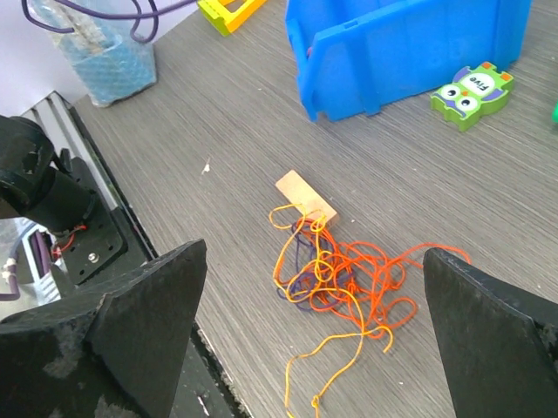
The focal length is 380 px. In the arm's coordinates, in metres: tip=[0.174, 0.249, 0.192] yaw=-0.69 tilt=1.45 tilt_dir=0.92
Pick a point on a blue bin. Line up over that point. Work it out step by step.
Blue bin: at (381, 50)
Spot straight below the gripper: (384, 347)
Error right in the image ≈ 0.031 m
Error up in the image ≈ 0.244 m
Image right, in the arm's axes = (cos(yaw), sin(yaw)) = (cos(-0.69), sin(-0.69)) = (0.771, -0.637)
Image up, in the arm's axes = (-sin(yaw), cos(yaw)) = (0.637, 0.771)
Move = error right × image right + error up × image up = 0.031 × (0.771, -0.637) + 0.244 × (0.637, 0.771) = (0.179, 0.168) m
Goal = tip + move = (0.174, 0.249) + (0.179, 0.168) = (0.353, 0.417) m
Length of the move = √(0.179² + 0.168²) = 0.245 m
Lined up before moving (within 0.02 m)? 0.245 ≥ 0.02, so no
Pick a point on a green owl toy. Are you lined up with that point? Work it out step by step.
Green owl toy: at (473, 97)
Spot straight below the gripper: (384, 347)
Error right in the image ≈ 0.108 m
Error up in the image ≈ 0.219 m
Image right, in the arm's axes = (cos(yaw), sin(yaw)) = (cos(-0.69), sin(-0.69)) = (0.771, -0.637)
Image up, in the arm's axes = (-sin(yaw), cos(yaw)) = (0.637, 0.771)
Move = error right × image right + error up × image up = 0.108 × (0.771, -0.637) + 0.219 × (0.637, 0.771) = (0.223, 0.100) m
Goal = tip + move = (0.174, 0.249) + (0.223, 0.100) = (0.397, 0.349) m
Length of the move = √(0.223² + 0.100²) = 0.244 m
Lined up (within 0.02 m)? 0.244 ≥ 0.02, so no
